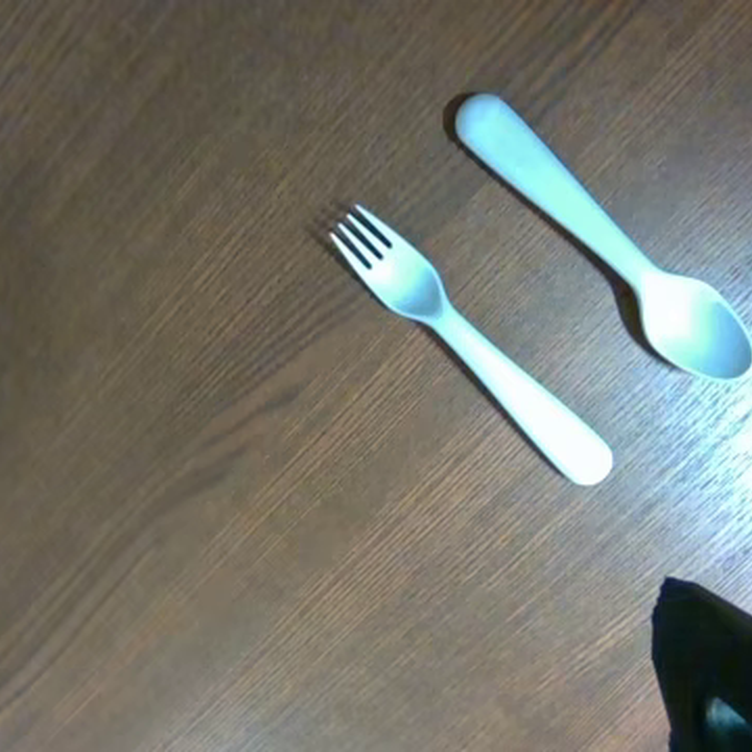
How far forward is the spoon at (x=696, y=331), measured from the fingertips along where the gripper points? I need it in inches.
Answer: approx. 7.7 inches
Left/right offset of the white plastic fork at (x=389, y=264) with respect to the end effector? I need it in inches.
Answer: right: 1.6 inches
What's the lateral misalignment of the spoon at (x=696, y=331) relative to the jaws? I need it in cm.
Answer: right: 16.9 centimeters
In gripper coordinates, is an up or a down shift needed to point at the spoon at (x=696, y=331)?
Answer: down
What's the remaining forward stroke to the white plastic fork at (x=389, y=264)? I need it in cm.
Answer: approx. 21.3 centimeters
